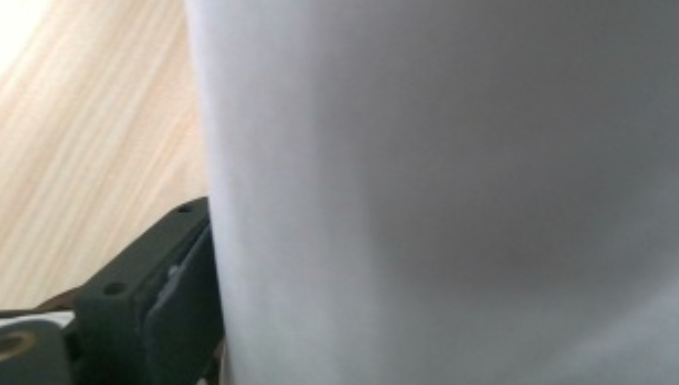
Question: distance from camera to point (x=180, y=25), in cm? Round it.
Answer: 25

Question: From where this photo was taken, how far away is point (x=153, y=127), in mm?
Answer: 238

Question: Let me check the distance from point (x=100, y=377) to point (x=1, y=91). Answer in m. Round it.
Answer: 0.23

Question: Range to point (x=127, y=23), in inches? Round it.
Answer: 10

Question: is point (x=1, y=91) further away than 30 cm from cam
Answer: nope

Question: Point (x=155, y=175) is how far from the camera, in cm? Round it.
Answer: 23

